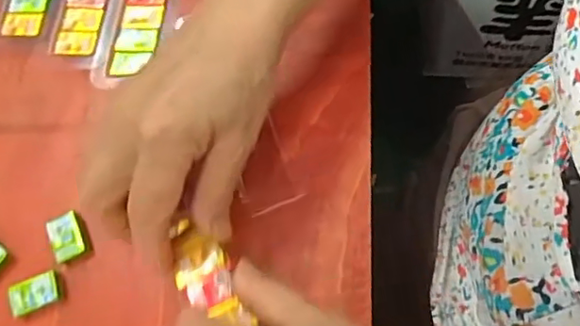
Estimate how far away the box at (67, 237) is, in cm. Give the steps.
Edges: (59, 215), (76, 260)
Real size ≈ 2.7 cm
Size in the image = √((76 - 59)² + (260 - 215)²) = 48 px
Focal length ≈ 560 px
Distance = focal length × real size / size in the image = 560 × 2.7 / 48 = 31.5 cm
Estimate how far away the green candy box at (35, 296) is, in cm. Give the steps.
Edges: (8, 305), (61, 283)
Real size ≈ 3.1 cm
Size in the image = √((61 - 8)² + (305 - 283)²) = 57 px
Distance = focal length × real size / size in the image = 560 × 3.1 / 57 = 30.5 cm
